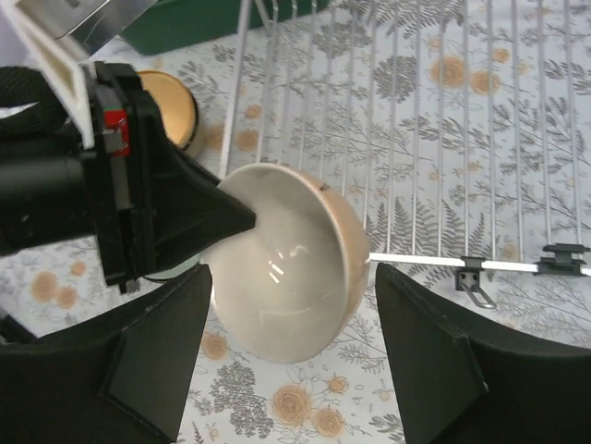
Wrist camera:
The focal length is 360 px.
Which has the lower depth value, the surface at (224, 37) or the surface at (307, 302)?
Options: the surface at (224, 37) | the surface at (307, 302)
the surface at (307, 302)
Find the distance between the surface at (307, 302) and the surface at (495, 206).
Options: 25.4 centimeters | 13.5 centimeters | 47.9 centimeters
25.4 centimeters
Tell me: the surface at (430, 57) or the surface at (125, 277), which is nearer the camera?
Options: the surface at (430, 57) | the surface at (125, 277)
the surface at (125, 277)
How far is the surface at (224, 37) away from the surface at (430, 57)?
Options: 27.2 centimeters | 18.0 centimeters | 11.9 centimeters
27.2 centimeters
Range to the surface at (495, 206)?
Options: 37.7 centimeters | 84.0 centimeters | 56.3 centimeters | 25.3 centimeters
37.7 centimeters
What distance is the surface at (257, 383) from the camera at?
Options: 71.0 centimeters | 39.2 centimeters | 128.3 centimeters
39.2 centimeters
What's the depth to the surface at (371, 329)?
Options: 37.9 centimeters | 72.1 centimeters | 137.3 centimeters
37.9 centimeters
